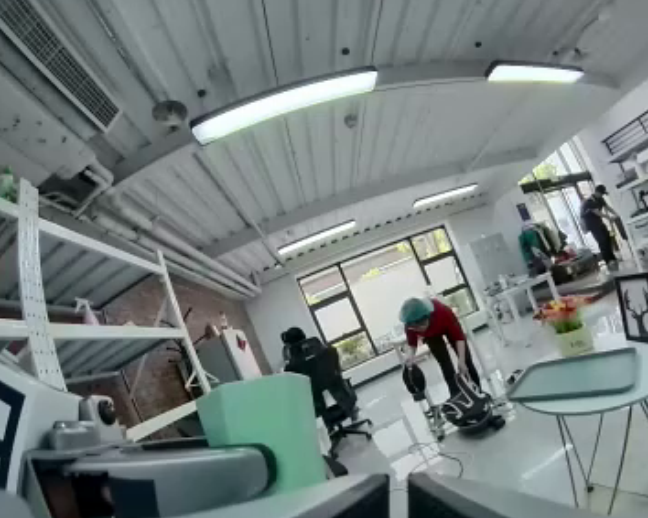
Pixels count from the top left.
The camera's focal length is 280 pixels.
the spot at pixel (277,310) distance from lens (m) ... 4.8
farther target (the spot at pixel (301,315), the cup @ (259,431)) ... spot at pixel (301,315)
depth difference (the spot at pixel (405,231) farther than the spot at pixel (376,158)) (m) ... 1.3
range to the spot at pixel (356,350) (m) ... 4.4
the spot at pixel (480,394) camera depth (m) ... 1.5
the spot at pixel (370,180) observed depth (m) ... 3.9
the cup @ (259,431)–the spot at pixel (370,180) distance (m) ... 4.0
